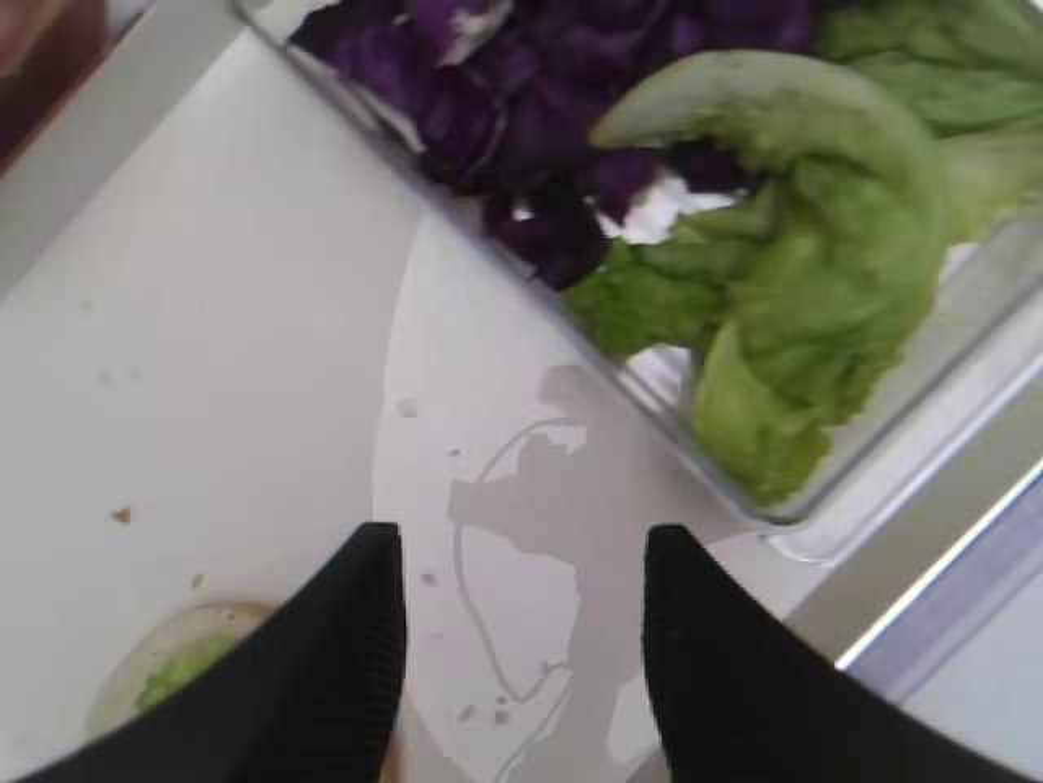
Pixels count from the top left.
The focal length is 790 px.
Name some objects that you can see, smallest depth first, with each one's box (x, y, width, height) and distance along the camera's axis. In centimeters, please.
- green lettuce leaf: [942, 127, 101, 114]; 19.1 cm
- green lettuce leaf: [593, 52, 359, 452]; 19.1 cm
- green lettuce leaf: [818, 0, 225, 135]; 19.3 cm
- green lettuce leaf: [566, 240, 161, 121]; 21.0 cm
- purple cabbage: [290, 0, 523, 289]; 21.3 cm
- clear plastic tray: [231, 0, 812, 560]; 21.4 cm

